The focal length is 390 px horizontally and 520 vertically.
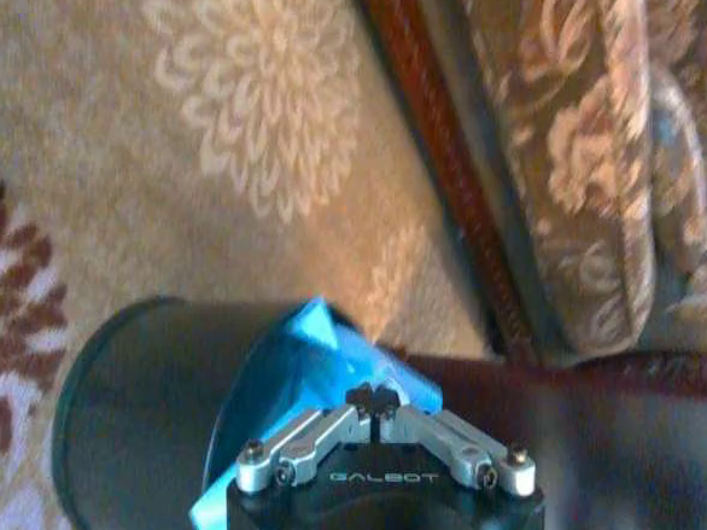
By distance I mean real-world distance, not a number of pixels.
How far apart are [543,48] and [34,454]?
0.744m

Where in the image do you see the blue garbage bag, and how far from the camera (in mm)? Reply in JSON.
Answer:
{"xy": [310, 348], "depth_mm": 320}

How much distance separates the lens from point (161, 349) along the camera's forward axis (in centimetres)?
34.3

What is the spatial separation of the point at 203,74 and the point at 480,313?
3.436 ft

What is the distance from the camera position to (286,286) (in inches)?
25.42

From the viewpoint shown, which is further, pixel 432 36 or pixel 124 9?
pixel 432 36

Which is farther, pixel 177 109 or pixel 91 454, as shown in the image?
pixel 177 109

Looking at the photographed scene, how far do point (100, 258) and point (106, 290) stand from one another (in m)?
0.027

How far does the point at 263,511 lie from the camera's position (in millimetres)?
111

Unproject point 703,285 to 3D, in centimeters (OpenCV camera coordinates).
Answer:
(89.7, 3.9, 100.1)

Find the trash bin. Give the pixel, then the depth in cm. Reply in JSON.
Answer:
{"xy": [129, 434], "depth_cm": 32.1}

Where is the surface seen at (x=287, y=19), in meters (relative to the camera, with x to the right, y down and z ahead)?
(-0.109, -0.306, 0.652)

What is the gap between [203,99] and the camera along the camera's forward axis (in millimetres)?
532

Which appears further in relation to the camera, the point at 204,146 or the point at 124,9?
the point at 204,146

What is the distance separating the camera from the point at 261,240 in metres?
0.606

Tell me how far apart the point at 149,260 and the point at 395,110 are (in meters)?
0.606

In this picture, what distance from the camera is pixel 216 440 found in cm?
26.0

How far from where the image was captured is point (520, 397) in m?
0.644

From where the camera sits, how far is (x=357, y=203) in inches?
31.24
